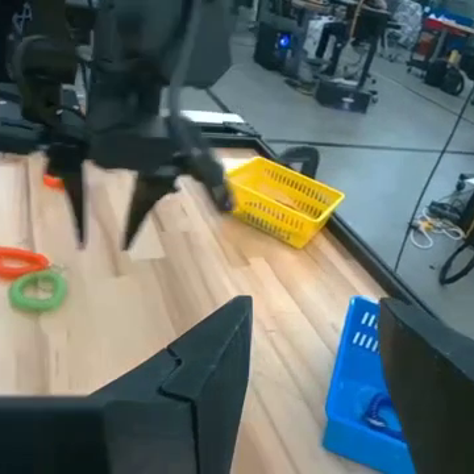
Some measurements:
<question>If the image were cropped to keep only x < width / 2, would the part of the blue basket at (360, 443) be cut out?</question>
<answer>Yes</answer>
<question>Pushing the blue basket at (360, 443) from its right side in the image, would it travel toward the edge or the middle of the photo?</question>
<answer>The middle</answer>
